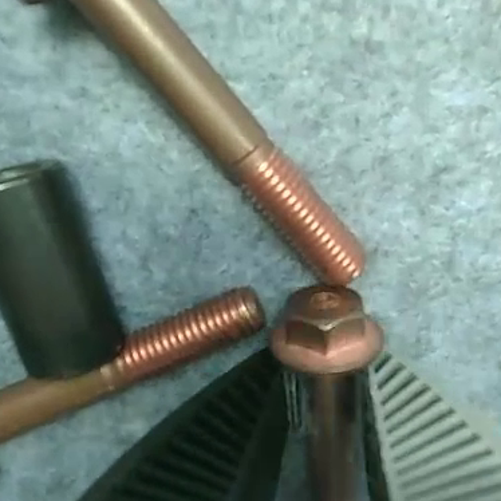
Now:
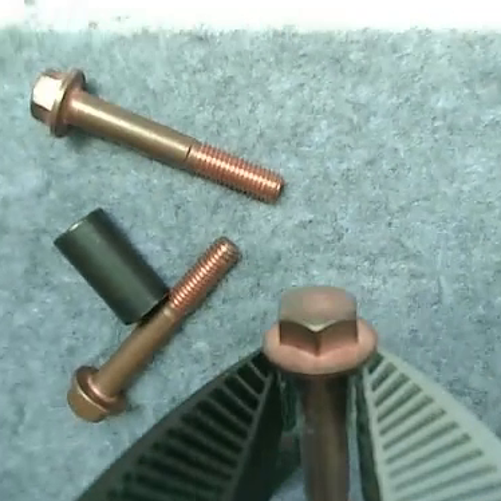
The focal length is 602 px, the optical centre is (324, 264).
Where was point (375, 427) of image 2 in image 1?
on the gripper
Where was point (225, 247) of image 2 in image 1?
[246, 306]
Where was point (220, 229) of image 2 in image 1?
[248, 274]
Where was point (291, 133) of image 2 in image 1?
[430, 177]
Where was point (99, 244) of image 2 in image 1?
[36, 230]
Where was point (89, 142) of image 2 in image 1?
[82, 41]
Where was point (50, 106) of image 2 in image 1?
out of view
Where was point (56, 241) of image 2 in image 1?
out of view
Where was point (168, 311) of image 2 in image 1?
[107, 373]
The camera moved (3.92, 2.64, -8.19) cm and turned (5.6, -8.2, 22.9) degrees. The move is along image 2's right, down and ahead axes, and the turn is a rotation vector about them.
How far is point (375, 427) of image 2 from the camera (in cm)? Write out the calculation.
Match in image 1: it moves with the camera, so can't triangulate
Estimated depth ≈ 9.9 cm
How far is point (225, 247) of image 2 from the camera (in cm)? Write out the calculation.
Match in image 1: (246, 306)
Lens distortion: small
Corrected for the turn = (246, 306) rotated by (-5.6, 8.2, -22.9) degrees = (364, 374)
Disparity in x = 364 - 225 = 139 px
Pixels from centre = 364 - 324 = 40 px
Depth = (focal length * move right - pixels from centre * move ahead) / disparity = (602 * 3.92 - 40 * (-8.19)) / 139 = (2359.84 - (-327.6)) / 139 = 2687.44 / 139 = 19.3 cm
